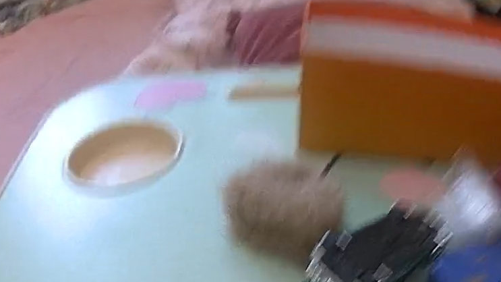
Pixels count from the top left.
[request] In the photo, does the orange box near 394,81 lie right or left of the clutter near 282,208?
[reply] right
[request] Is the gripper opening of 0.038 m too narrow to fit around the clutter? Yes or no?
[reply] Yes
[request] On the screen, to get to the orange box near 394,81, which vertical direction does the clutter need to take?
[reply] up
